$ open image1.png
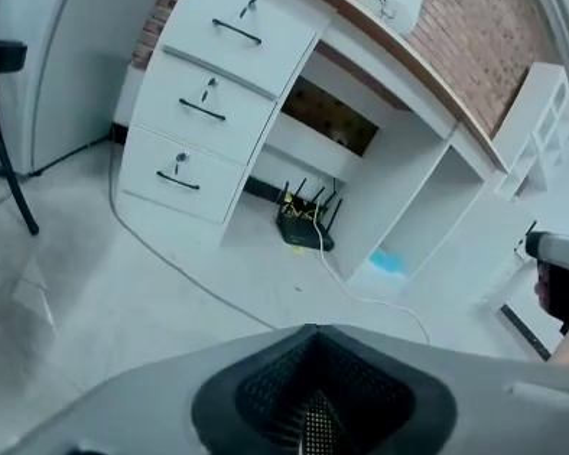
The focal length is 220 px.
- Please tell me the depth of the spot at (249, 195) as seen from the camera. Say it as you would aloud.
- One hundred fourteen centimetres
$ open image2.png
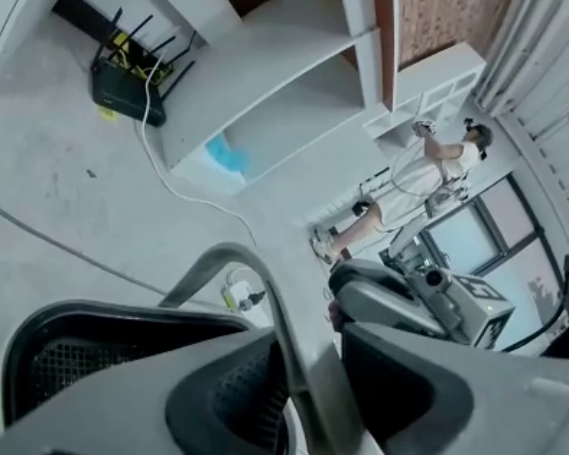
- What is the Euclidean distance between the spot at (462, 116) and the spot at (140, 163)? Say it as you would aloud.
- Three hundred forty-four centimetres
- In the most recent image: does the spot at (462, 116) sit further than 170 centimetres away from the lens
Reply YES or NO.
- YES
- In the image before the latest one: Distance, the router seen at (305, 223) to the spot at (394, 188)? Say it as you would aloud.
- Forty-five centimetres
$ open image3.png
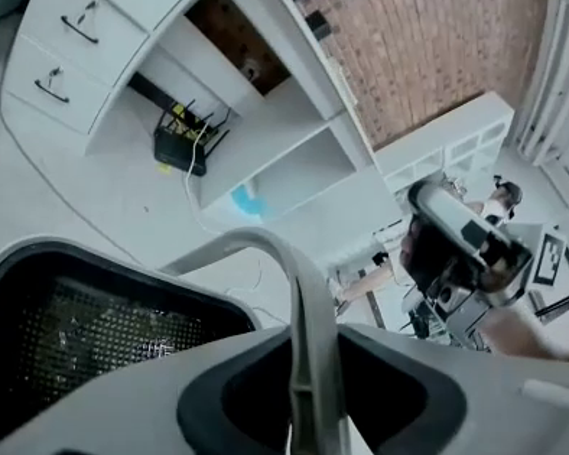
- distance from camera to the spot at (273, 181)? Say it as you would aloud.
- One hundred twenty-two centimetres
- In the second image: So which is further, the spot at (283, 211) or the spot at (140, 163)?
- The spot at (283, 211)
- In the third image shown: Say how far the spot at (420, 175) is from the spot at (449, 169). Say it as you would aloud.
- Thirty-six centimetres
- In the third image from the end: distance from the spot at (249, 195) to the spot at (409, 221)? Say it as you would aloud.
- Eighty-five centimetres
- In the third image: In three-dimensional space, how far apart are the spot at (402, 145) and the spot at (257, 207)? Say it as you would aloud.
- One hundred twenty-one centimetres
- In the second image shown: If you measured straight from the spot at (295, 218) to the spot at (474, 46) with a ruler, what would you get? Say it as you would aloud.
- Two hundred thirty-five centimetres
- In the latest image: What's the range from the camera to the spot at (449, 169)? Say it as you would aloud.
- One hundred sixty-one centimetres
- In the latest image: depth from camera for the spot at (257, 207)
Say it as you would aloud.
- One hundred fourteen centimetres
